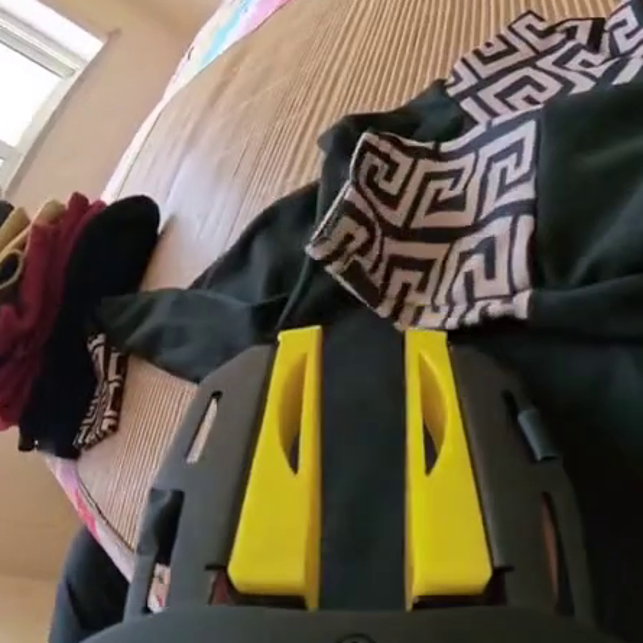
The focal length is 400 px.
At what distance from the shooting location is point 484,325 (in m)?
0.19

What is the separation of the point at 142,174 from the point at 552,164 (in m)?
1.04

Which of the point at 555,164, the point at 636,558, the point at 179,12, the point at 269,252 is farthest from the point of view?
the point at 179,12

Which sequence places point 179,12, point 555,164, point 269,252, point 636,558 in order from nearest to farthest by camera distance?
point 636,558, point 555,164, point 269,252, point 179,12

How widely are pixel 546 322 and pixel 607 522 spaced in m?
0.09

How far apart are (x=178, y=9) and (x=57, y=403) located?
7.025 feet

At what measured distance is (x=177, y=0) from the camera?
1664 millimetres

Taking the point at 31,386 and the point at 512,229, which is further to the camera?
the point at 31,386

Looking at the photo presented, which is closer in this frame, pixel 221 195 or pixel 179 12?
pixel 221 195

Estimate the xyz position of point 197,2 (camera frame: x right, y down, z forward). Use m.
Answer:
(-0.667, -1.634, 1.666)

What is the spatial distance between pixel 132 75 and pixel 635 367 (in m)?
2.31

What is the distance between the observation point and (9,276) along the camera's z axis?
0.51 metres

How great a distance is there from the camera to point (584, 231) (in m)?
0.17

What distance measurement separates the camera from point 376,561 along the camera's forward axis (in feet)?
0.62

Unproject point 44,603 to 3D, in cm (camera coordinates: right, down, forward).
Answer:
(-126.0, 120.2, 127.9)

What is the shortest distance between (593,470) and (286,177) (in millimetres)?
412

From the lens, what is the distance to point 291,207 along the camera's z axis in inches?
13.83

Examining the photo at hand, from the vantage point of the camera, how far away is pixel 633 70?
17.5 cm

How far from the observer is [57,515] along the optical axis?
1.55 metres

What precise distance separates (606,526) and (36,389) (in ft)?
2.35

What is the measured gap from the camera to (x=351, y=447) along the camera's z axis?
0.731 ft

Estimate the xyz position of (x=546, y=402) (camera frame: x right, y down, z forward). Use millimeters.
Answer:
(99, 35, 157)
